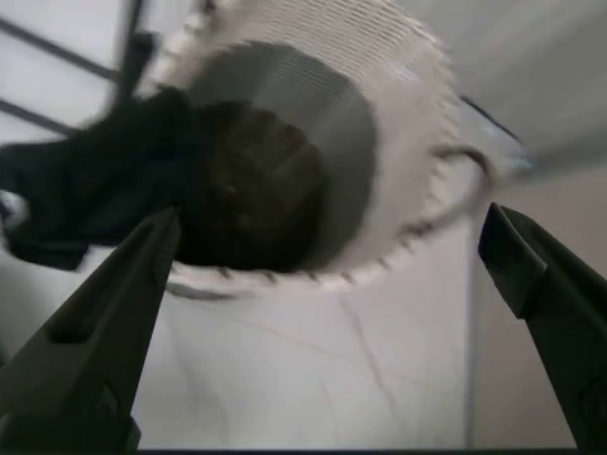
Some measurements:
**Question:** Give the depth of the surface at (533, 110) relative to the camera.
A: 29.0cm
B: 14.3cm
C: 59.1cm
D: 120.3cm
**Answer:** D

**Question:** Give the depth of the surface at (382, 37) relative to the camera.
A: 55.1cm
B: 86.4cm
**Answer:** A

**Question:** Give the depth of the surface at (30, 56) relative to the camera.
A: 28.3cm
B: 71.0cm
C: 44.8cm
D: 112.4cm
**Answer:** B

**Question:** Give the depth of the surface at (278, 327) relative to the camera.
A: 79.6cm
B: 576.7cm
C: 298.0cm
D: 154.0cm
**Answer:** A

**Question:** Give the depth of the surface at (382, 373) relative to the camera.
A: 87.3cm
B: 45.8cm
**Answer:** A

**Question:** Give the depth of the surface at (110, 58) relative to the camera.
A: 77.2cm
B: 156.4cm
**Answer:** A

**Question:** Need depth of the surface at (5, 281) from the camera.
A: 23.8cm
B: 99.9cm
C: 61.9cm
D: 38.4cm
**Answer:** C

